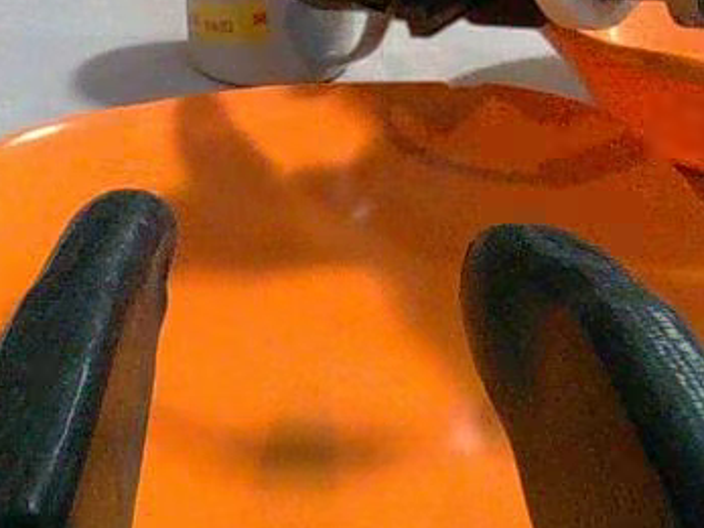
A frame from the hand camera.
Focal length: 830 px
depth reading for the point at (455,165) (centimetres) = 28.6
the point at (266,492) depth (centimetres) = 16.6
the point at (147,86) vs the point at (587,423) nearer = point at (587,423)
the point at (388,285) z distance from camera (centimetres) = 23.5
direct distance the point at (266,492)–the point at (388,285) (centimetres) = 8.3
